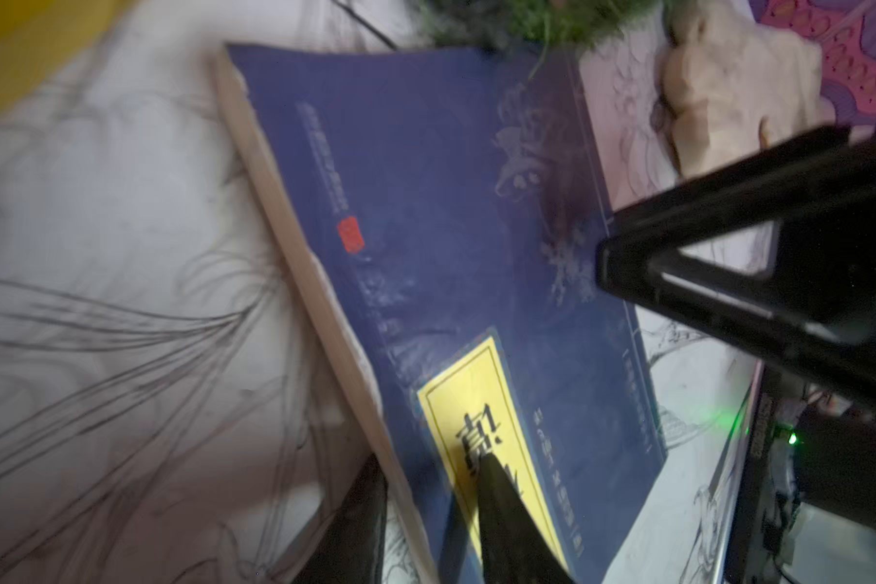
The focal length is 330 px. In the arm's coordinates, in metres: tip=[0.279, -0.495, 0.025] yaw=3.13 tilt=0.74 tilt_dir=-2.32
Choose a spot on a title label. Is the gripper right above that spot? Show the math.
Title label: at (464, 394)
Where the gripper would land: (435, 471)
Error right in the picture ≈ 0.005 m
Error up in the picture ≈ 0.022 m
Picture right, in the arm's axes = (cos(yaw), sin(yaw)) = (cos(3.13), sin(3.13)) = (-1.000, 0.012)
Picture up, in the arm's axes = (-sin(yaw), cos(yaw)) = (-0.012, -1.000)
Move = error right × picture right + error up × picture up = 0.005 × (-1.000, 0.012) + 0.022 × (-0.012, -1.000) = (-0.005, -0.022) m
Target = tip + move = (0.279, -0.495) + (-0.005, -0.022) = (0.274, -0.517) m
Length of the move = √((-0.005)² + (-0.022)²) = 0.023 m
Lined up (within 0.02 m)? 0.023 ≥ 0.02, so no
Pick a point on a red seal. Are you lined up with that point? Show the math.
Red seal: at (351, 233)
Where the gripper would land: (435, 471)
Error right in the picture ≈ -0.028 m
Error up in the picture ≈ 0.062 m
Picture right, in the arm's axes = (cos(yaw), sin(yaw)) = (cos(3.13), sin(3.13)) = (-1.000, 0.012)
Picture up, in the arm's axes = (-sin(yaw), cos(yaw)) = (-0.012, -1.000)
Move = error right × picture right + error up × picture up = -0.028 × (-1.000, 0.012) + 0.062 × (-0.012, -1.000) = (0.027, -0.062) m
Target = tip + move = (0.279, -0.495) + (0.027, -0.062) = (0.306, -0.557) m
Length of the move = √(0.027² + (-0.062)²) = 0.068 m
Lined up (within 0.02 m)? 0.068 ≥ 0.02, so no
